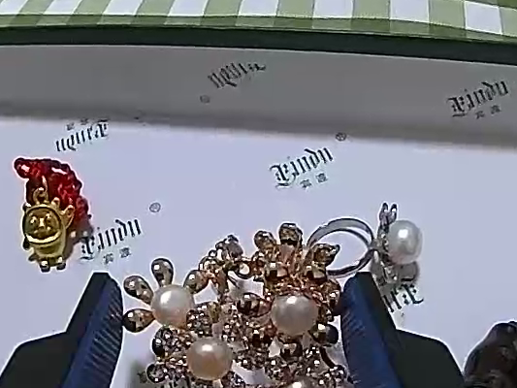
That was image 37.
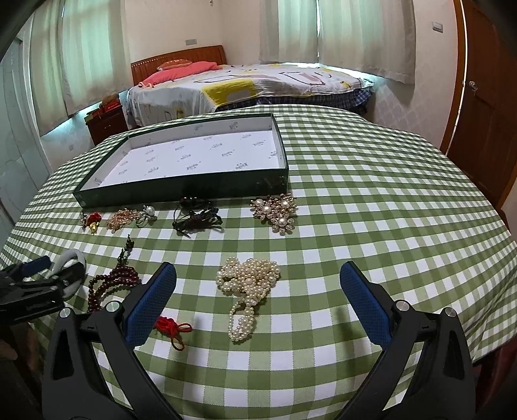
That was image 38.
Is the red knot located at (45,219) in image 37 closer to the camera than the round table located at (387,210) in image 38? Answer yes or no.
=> yes
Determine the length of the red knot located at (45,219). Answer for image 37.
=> 3.2 cm
